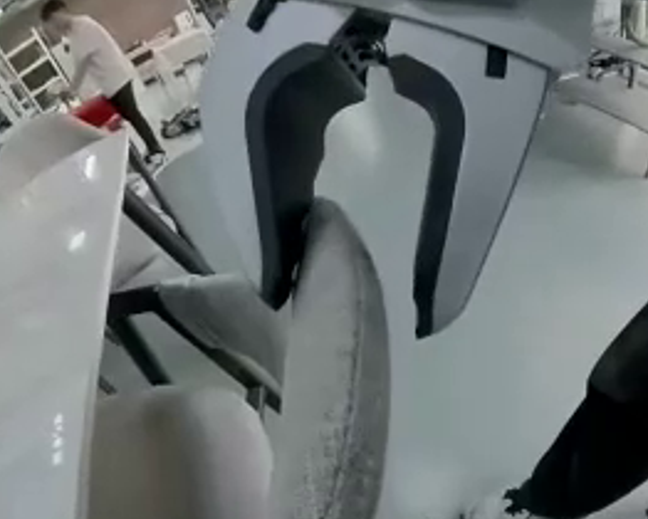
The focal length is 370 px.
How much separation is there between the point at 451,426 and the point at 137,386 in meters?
1.001

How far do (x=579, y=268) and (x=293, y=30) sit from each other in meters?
1.300

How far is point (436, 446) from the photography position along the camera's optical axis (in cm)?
82.6

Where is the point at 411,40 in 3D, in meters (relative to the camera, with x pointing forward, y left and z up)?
(0.105, -0.025, 0.064)

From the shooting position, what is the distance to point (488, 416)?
2.782ft

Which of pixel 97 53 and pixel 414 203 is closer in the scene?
pixel 414 203

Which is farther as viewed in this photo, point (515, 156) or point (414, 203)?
point (414, 203)

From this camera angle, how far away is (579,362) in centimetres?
88.8

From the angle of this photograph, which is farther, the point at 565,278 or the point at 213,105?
the point at 565,278

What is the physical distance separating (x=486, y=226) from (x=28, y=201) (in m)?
0.721

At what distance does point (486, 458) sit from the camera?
0.773 m

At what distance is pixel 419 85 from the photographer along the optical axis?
118 mm

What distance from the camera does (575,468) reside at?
456mm

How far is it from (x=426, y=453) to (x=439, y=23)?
0.924 meters

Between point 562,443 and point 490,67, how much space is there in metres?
0.633

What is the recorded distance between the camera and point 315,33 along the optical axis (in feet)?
0.365

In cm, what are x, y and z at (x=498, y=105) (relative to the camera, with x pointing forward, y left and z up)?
(10.3, -4.9, 4.6)

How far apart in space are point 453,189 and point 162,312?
0.424 metres

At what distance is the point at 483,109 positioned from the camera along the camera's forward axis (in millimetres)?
104

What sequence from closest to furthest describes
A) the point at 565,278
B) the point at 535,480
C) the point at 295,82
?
the point at 295,82
the point at 535,480
the point at 565,278

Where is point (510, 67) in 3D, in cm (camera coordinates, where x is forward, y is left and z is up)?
(10.1, -5.3, 5.7)

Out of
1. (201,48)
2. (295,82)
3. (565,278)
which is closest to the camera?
(295,82)

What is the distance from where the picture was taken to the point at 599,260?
1102mm
